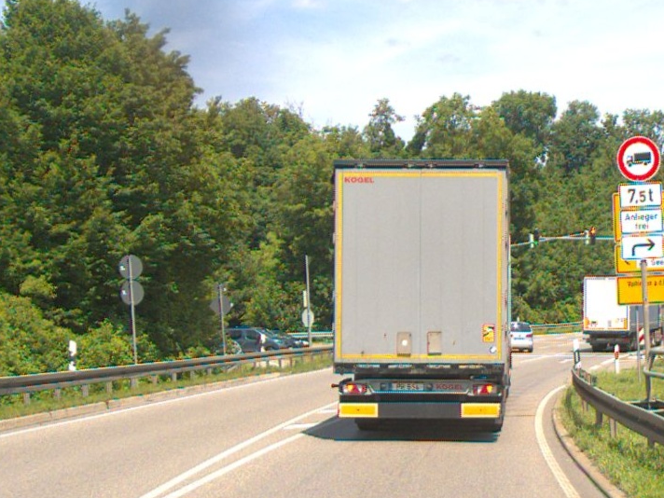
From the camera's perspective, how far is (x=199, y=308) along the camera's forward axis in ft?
171

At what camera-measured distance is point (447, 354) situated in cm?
2148

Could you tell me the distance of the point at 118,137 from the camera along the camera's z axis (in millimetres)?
44486

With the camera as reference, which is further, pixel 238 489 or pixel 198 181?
pixel 198 181

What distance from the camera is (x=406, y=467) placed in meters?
17.5

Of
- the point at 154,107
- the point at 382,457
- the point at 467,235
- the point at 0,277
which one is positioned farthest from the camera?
the point at 154,107

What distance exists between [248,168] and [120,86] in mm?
7874

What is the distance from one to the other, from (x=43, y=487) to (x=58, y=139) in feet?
97.6

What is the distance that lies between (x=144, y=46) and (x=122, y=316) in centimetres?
799

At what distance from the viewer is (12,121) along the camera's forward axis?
41.0 m

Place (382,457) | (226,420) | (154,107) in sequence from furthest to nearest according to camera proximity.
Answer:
(154,107)
(226,420)
(382,457)

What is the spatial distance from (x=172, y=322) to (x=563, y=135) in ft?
96.6

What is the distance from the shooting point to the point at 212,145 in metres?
50.3

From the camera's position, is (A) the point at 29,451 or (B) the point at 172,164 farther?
(B) the point at 172,164

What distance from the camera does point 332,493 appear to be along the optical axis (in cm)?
1470

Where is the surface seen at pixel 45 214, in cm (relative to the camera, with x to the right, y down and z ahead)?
(-750, -82, 4030)

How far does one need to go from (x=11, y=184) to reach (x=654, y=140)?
77.0ft

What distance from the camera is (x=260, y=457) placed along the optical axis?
18.8 metres

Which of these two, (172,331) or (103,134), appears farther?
(172,331)

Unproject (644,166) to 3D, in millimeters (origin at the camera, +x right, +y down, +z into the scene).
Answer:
(4292, -1088, 20524)

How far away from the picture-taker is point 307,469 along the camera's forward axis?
17.5 m

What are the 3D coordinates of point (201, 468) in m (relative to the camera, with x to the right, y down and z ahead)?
(-1.48, 2.40, 17.26)

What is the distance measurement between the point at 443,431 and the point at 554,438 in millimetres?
2328
